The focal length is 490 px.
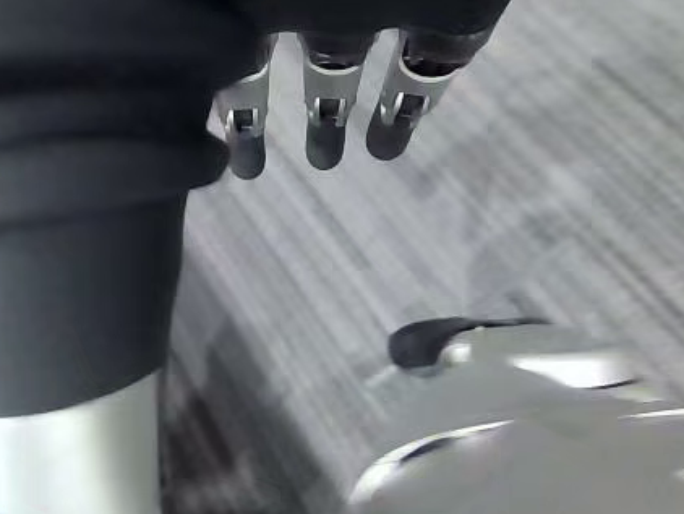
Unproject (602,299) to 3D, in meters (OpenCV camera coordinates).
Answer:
(0.271, 0.045, 0.567)

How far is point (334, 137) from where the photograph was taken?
0.592 feet

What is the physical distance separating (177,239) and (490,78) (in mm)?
648

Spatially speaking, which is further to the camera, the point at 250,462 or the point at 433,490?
the point at 250,462

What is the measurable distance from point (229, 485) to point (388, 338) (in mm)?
291

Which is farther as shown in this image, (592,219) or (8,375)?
(592,219)

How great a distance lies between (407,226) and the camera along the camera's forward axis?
0.633m

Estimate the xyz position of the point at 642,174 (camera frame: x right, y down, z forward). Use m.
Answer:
(0.316, -0.088, 0.579)

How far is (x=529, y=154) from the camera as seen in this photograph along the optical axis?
0.611 metres

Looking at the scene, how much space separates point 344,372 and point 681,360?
0.342 metres

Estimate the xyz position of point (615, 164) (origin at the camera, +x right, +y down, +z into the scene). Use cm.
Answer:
(29.3, -10.0, 58.8)

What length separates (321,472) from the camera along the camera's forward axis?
604 mm

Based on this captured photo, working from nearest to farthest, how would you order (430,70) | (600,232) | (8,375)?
(8,375) → (430,70) → (600,232)

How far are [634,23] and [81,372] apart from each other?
2.344 ft

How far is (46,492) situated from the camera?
5.6 cm

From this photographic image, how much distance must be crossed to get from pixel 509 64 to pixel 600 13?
10.6 centimetres

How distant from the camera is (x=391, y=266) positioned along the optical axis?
629 millimetres

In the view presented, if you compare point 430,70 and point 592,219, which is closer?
point 430,70

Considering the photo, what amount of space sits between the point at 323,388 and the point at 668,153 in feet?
1.507

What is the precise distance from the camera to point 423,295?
2.009 feet

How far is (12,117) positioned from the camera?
0.140 ft

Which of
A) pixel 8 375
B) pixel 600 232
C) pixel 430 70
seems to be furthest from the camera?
pixel 600 232

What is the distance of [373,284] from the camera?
0.631 metres
